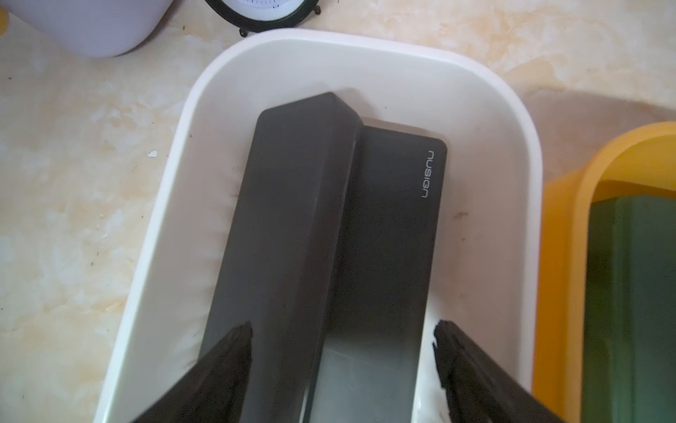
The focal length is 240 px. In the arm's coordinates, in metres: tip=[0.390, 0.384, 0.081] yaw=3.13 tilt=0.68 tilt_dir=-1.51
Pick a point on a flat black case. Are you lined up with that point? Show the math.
Flat black case: at (395, 238)
Where the gripper would land if lowered straight down: (344, 323)
Offset right in the image ≈ 0.028 m
Offset up in the image ≈ 0.043 m
Image right, in the arm's axes = (cos(yaw), sin(yaw)) = (cos(3.13), sin(3.13)) = (-1.000, 0.012)
Image up, in the arm's axes = (-sin(yaw), cos(yaw)) = (-0.012, -1.000)
Move = offset right × image right + offset up × image up = 0.028 × (-1.000, 0.012) + 0.043 × (-0.012, -1.000) = (-0.029, -0.043) m
Goal = tip + move = (0.390, 0.384) + (-0.029, -0.043) = (0.361, 0.341) m
Distance to move = √((-0.029)² + (-0.043)²) = 0.052 m
Lined up (within 0.02 m)? 0.052 ≥ 0.02, so no
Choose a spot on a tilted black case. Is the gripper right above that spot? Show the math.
Tilted black case: at (293, 219)
Where the gripper would land if lowered straight down: (344, 323)
Offset right in the image ≈ -0.025 m
Offset up in the image ≈ 0.049 m
Image right, in the arm's axes = (cos(yaw), sin(yaw)) = (cos(3.13), sin(3.13)) = (-1.000, 0.012)
Image up, in the arm's axes = (-sin(yaw), cos(yaw)) = (-0.012, -1.000)
Move = offset right × image right + offset up × image up = -0.025 × (-1.000, 0.012) + 0.049 × (-0.012, -1.000) = (0.024, -0.049) m
Goal = tip + move = (0.390, 0.384) + (0.024, -0.049) = (0.414, 0.335) m
Distance to move = √(0.024² + (-0.049)²) = 0.055 m
Lined up (within 0.02 m)? 0.055 ≥ 0.02, so no
